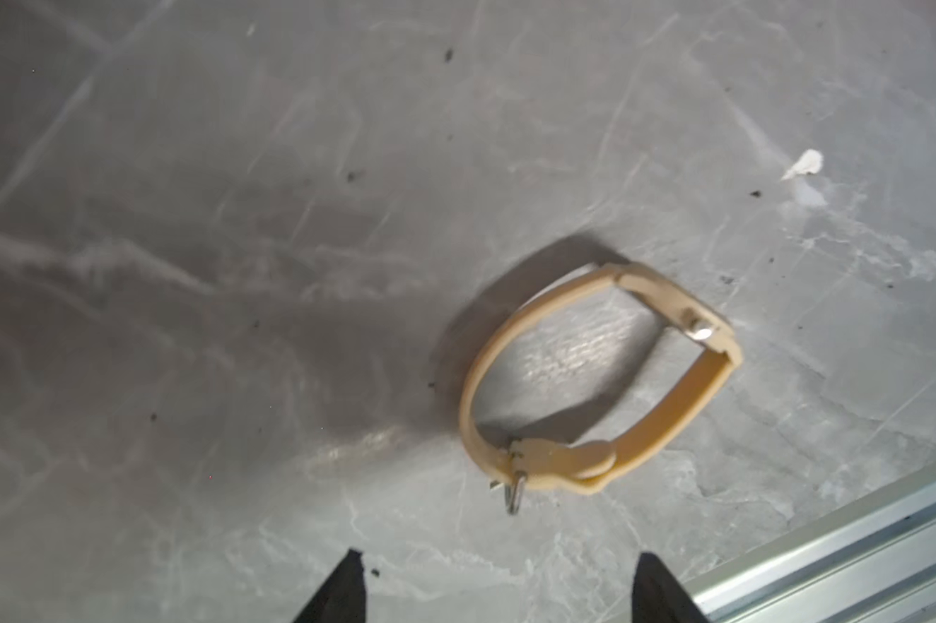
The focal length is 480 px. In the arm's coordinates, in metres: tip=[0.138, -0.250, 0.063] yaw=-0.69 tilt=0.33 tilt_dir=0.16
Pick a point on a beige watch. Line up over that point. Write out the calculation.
Beige watch: at (535, 465)
Where the gripper would land: (471, 466)
Offset right in the image ~ 0.017 m
Offset up in the image ~ 0.003 m
Image right, in the arm's axes = (cos(yaw), sin(yaw)) = (cos(-0.69), sin(-0.69)) = (0.771, -0.637)
Image up, in the arm's axes = (-sin(yaw), cos(yaw)) = (0.637, 0.771)
Move = offset right * image right + offset up * image up = 0.017 * (0.771, -0.637) + 0.003 * (0.637, 0.771) = (0.015, -0.009) m
Target = tip + move = (0.138, -0.250) + (0.015, -0.009) = (0.153, -0.259) m
Distance to move = sqrt(0.015**2 + (-0.009)**2) = 0.017 m
Already lined up (within 0.02 m)? 0.017 < 0.02, so yes
